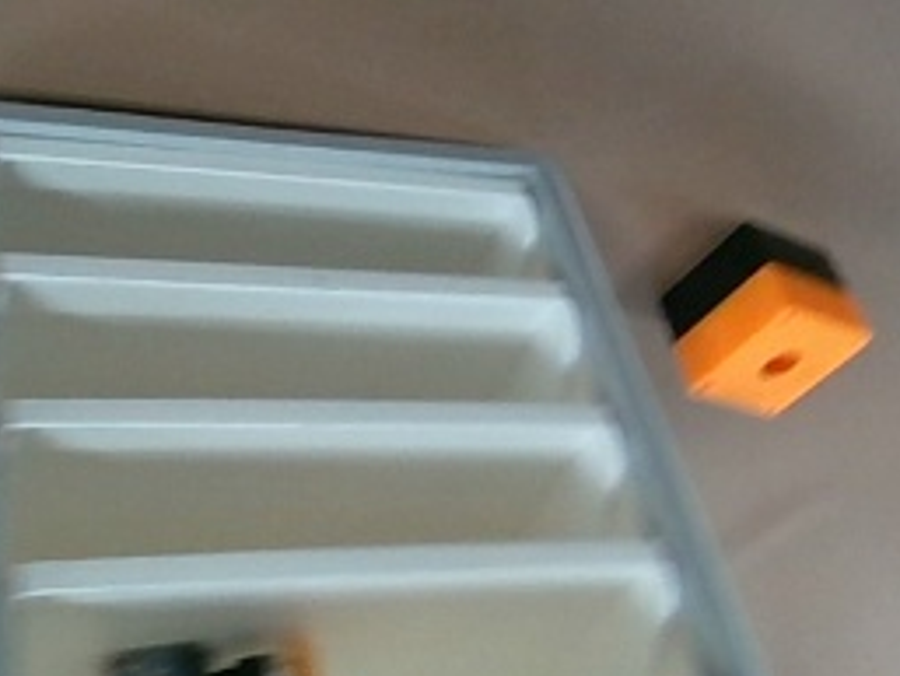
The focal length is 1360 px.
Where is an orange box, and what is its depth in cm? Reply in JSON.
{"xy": [761, 313], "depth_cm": 71.8}
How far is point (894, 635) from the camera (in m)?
1.281
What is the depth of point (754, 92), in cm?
66.7
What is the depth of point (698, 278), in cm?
76.3
